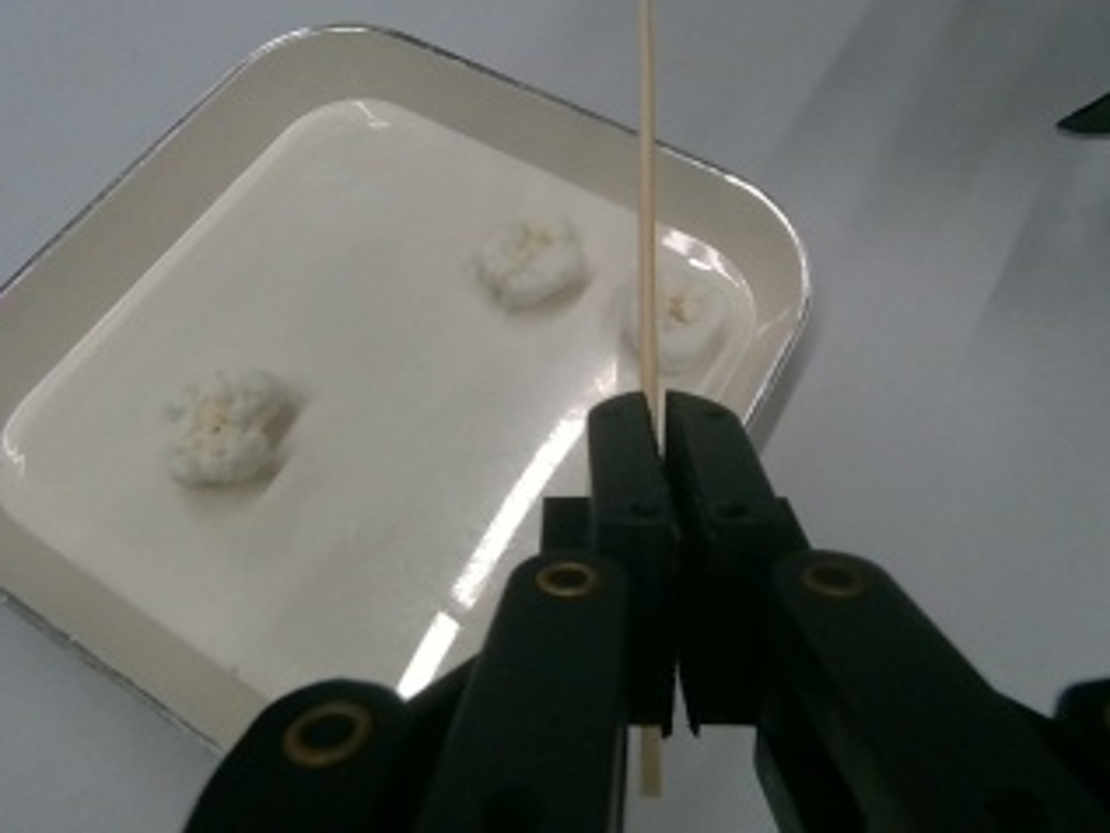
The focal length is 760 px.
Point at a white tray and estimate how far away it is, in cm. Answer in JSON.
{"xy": [271, 246], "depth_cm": 18.5}
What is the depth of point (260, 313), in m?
0.177
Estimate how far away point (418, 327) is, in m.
0.175
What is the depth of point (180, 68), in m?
0.213
